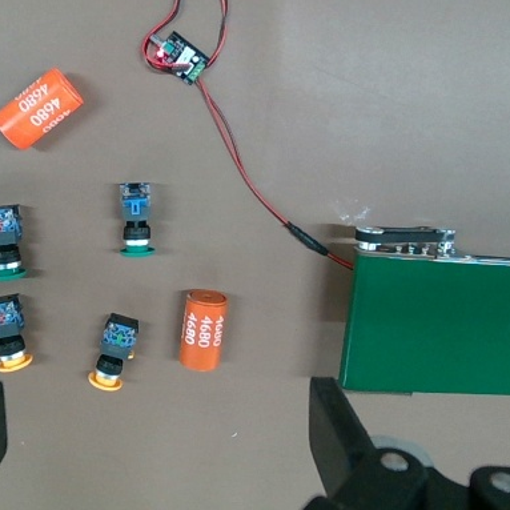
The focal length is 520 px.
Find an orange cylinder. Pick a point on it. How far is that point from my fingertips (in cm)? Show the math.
Where the fingertips would meet: at (160, 391), depth ≈ 16.4 cm
Orange cylinder: at (205, 313), depth ≈ 55.5 cm
Forward = object depth - fingertip depth = 55.5 - 16.4 = 39.1 cm
Right of the fingertips ≈ 2.4 cm
Down from the fingertips ≈ 6.4 cm
Straight-line distance = √(forward² + right² + down²) = √(39.1² + 2.4² + 6.4²) = 39.7 cm
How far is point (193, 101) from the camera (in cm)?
56.2
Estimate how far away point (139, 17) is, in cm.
54.4
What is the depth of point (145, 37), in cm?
54.5
